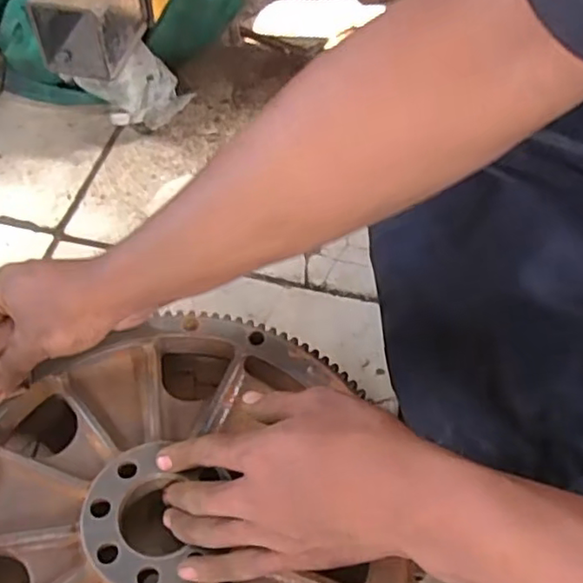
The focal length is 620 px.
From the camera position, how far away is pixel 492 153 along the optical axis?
32.2 centimetres

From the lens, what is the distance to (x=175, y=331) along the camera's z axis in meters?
0.453

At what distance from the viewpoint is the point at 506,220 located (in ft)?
1.282

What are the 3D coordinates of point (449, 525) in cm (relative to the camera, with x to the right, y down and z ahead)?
(6.9, 10.3, 26.5)

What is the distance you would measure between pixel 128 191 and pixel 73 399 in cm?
26.0

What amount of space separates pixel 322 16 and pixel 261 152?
21.80 inches

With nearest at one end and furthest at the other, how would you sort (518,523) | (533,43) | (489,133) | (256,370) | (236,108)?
(518,523) < (533,43) < (489,133) < (256,370) < (236,108)

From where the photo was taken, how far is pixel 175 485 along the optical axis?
38.0cm

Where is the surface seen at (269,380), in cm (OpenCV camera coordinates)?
(-1.7, 6.7, 45.0)

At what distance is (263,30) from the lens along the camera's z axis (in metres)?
0.791

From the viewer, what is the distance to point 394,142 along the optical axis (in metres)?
0.305

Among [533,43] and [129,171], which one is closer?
[533,43]

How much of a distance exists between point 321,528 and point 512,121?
21.6 cm

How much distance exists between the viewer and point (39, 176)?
2.037 ft

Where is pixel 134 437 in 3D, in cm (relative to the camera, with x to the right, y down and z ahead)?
(-10.9, 10.1, 40.9)

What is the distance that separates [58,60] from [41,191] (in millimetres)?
123

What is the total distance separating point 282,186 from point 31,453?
0.916ft

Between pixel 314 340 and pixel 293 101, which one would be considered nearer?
pixel 293 101

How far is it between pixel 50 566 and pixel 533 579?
0.274 m

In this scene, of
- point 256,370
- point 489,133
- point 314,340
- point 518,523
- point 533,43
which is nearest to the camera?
point 518,523

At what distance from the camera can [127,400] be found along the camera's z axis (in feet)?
1.397

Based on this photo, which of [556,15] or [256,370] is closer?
[556,15]

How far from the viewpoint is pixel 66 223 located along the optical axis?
0.585 meters
